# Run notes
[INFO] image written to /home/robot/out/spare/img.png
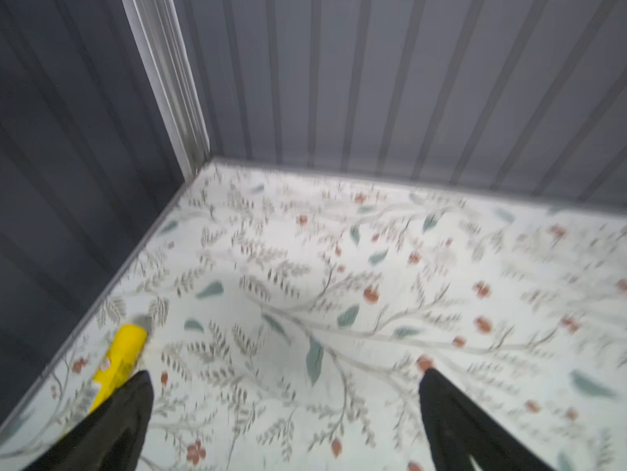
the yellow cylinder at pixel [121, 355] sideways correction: 14.0 centimetres to the left
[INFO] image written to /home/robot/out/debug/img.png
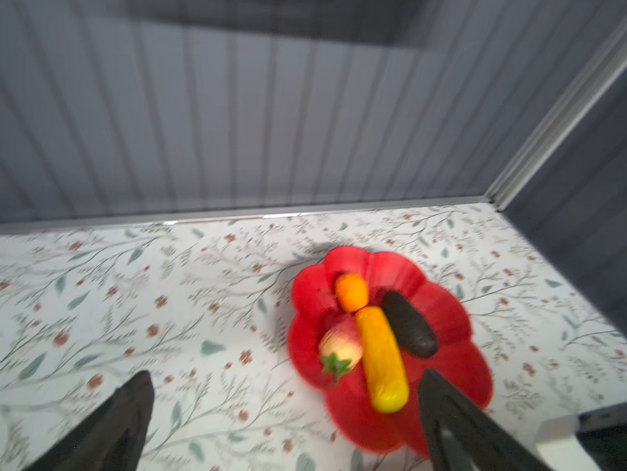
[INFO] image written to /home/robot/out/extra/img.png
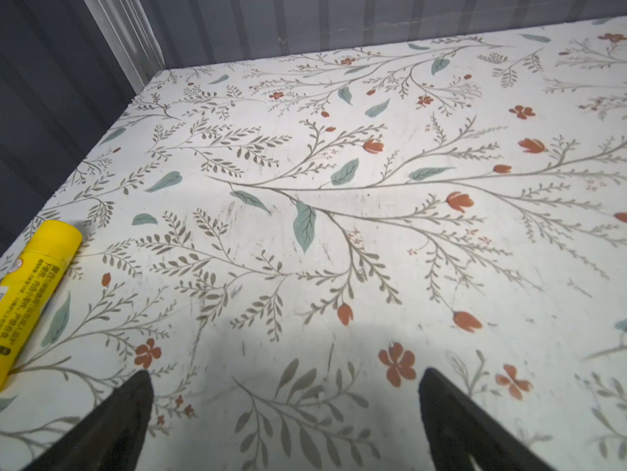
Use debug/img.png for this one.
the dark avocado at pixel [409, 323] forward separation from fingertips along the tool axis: 19.9 centimetres
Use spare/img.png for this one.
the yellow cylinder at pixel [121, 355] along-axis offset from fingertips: 10.4 centimetres
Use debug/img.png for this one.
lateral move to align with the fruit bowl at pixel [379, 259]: 15.3 centimetres to the right
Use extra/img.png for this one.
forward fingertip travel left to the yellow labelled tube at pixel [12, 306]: 5.9 centimetres
